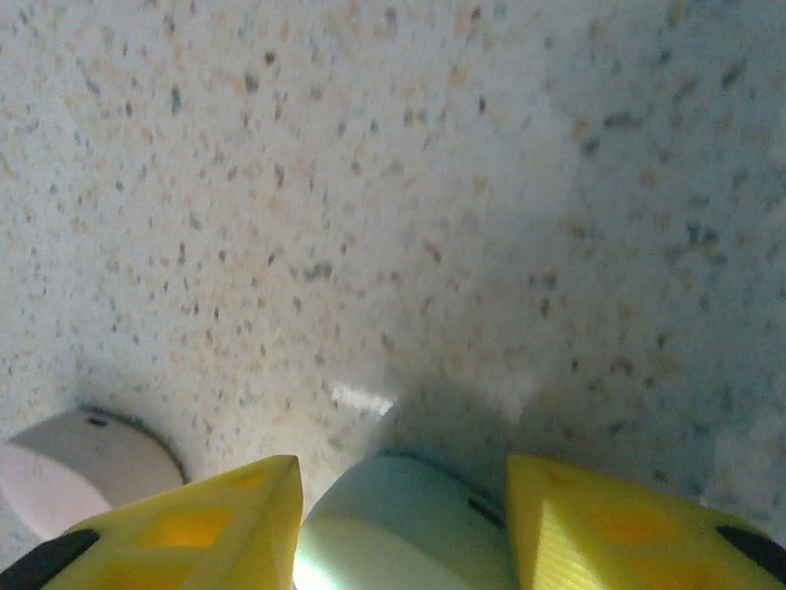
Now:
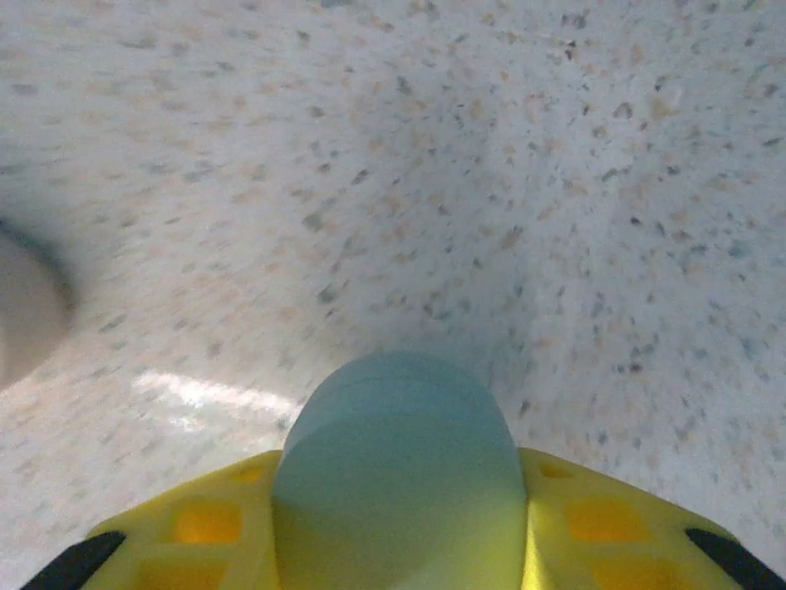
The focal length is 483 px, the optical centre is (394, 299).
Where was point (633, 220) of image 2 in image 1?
[655, 475]
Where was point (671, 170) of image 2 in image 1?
[697, 428]
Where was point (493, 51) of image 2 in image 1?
[462, 310]
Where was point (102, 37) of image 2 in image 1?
[169, 306]
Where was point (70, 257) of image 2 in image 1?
[181, 447]
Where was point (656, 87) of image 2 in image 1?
[658, 343]
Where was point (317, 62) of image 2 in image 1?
[312, 321]
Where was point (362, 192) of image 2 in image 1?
[369, 424]
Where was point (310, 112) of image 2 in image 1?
[314, 360]
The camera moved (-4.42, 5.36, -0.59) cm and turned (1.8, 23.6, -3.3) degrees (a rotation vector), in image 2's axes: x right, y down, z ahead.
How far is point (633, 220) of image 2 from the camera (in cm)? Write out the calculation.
Match in image 1: (655, 475)
Lens distortion: small
Without the rotation = (655, 475) rotated by (-1.8, -23.6, 3.3) degrees = (427, 479)
Disparity in y = 479 − 220 = 259 px
Pixels from centre = 479 − 299 = 180 px
Depth = (focal length × move down − pixels from centre × move ahead) ÷ disparity = (483 × 5.36 − 180 × (-0.59)) ÷ 259 = (2588.88 − (-106.2)) ÷ 259 = 2695.08 ÷ 259 = 10.4 cm
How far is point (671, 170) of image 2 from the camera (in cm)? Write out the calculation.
Match in image 1: (697, 428)
Lens distortion: small
Without the rotation = (697, 428) rotated by (-1.8, -23.6, 3.3) degrees = (461, 435)
Disparity in y = 435 − 170 = 265 px
Pixels from centre = 435 − 299 = 136 px
Depth = (focal length × move down − pixels from centre × move ahead) ÷ disparity = (483 × 5.36 − 136 × (-0.59)) ÷ 265 = (2588.88 − (-80.24)) ÷ 265 = 2669.12 ÷ 265 = 10.1 cm
